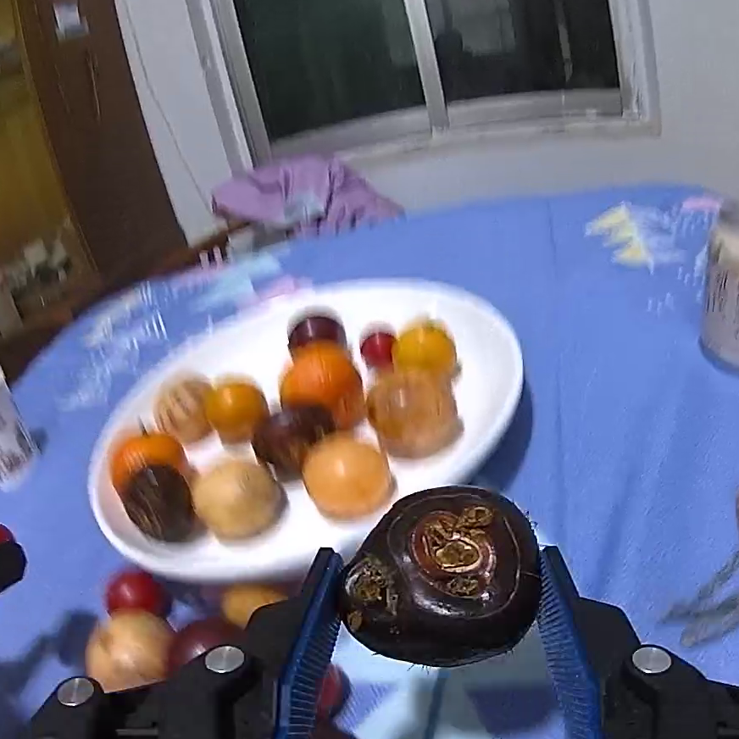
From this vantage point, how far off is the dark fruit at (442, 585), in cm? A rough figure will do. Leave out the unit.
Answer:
10
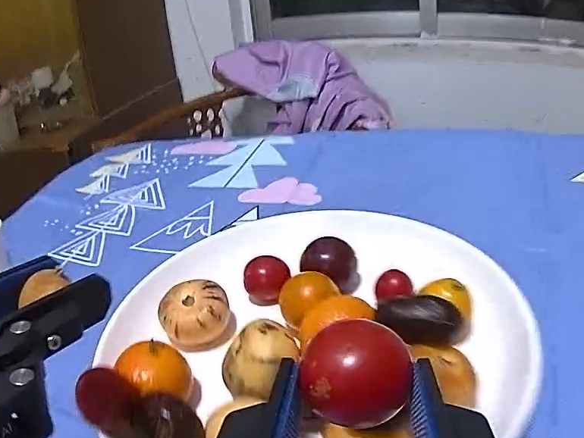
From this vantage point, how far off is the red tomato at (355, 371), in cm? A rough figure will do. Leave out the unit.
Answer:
11
